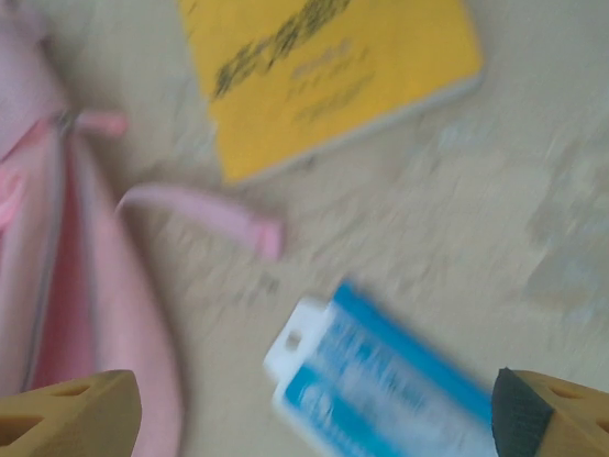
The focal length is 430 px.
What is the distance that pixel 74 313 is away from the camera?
26.1cm

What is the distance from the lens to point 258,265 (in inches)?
9.84

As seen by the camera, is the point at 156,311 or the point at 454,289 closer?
the point at 454,289

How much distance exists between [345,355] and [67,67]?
28.3cm

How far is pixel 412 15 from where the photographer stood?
0.19 meters

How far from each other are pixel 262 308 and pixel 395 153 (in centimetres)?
11.4

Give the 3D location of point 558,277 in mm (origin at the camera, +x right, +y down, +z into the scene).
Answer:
(110, 21, 183)

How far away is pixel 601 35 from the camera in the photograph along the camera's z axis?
0.574 feet

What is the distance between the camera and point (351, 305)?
220 millimetres

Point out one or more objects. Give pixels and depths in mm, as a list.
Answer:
- yellow booklet (328, 62): 212 mm
- blue-and-white pack (383, 402): 212 mm

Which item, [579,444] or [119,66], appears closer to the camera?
[579,444]

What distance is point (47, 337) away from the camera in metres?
0.26

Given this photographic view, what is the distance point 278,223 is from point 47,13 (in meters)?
0.25

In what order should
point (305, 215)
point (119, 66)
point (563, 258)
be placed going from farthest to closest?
point (119, 66) > point (305, 215) > point (563, 258)

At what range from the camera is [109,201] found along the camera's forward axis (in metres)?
0.28

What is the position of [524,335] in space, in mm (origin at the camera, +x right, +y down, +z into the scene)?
(98, 48, 189)

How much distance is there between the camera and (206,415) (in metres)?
0.27

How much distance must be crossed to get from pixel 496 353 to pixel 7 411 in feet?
0.61
